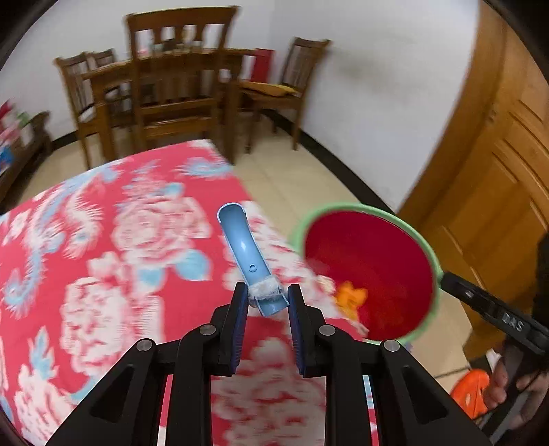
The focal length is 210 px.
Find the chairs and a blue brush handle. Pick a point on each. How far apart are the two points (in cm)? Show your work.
Chairs: at (179, 85), depth: about 64.3 cm
Blue brush handle: at (241, 245), depth: about 13.7 cm
Offset in the image plane: about 70.2 cm
Depth offset = 64.3 - 13.7 = 50.6 cm
Distance = sqrt(offset in the image plane^2 + depth offset^2) = sqrt(70.2^2 + 50.6^2) = 86.5 cm
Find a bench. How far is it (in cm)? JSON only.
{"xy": [103, 257], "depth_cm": 17.7}
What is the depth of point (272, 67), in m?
1.52
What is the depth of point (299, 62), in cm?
117.9
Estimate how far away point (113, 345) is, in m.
0.12
